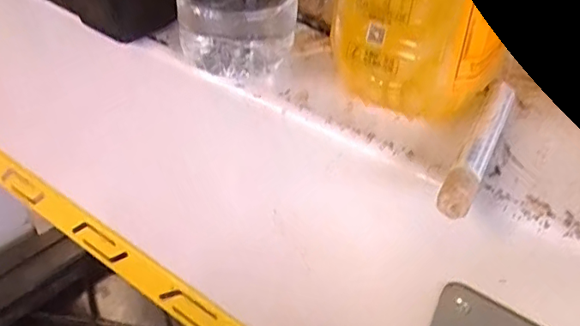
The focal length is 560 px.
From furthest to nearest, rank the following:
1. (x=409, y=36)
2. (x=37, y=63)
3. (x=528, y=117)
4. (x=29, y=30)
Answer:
(x=37, y=63) → (x=29, y=30) → (x=528, y=117) → (x=409, y=36)

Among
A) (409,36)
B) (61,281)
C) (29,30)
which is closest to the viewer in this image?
(409,36)

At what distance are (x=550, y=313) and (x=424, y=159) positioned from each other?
0.268 feet

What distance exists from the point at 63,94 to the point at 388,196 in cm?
56.6

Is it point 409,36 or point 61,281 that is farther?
point 61,281

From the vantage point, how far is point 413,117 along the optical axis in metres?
0.27

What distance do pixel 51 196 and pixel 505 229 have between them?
440 millimetres

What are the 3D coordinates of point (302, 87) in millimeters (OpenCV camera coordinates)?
(7, -40, 294)

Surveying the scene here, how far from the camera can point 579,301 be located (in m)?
0.22

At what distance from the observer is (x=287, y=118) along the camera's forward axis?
0.28 m

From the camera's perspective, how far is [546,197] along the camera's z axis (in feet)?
0.76

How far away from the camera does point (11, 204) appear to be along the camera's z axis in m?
0.75

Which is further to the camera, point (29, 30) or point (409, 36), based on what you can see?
point (29, 30)

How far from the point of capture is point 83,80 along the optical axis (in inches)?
25.03

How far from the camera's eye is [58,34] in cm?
53.0

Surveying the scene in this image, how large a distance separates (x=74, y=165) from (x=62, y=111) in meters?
0.15

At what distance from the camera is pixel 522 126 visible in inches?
10.72

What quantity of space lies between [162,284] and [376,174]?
26.2 centimetres

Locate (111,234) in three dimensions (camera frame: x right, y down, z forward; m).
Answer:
(-0.154, 0.061, 0.477)

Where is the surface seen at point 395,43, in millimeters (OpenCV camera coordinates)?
(47, -53, 249)

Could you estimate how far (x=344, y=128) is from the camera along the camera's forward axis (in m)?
0.27

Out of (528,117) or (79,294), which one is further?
(79,294)

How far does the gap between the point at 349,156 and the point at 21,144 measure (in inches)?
28.72
